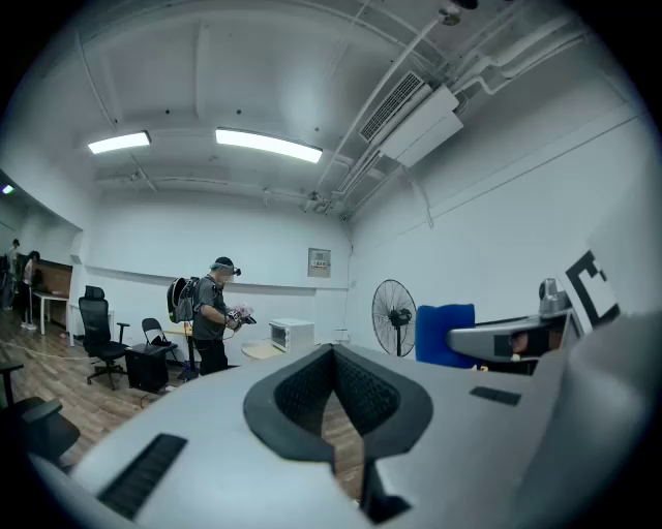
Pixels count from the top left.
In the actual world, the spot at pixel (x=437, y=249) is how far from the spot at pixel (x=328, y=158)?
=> 2.08 m.
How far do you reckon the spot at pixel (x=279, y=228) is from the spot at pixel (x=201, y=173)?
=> 1.83 m.
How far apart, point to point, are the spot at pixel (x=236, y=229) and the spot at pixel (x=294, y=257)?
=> 1.20 m.
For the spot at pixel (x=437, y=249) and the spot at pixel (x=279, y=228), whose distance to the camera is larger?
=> The spot at pixel (x=279, y=228).
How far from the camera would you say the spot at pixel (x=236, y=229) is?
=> 2.58 m.
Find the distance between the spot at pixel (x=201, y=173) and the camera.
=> 2.08 m.
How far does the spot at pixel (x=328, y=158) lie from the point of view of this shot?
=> 2.22 m.
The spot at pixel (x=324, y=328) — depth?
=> 2.96 m.
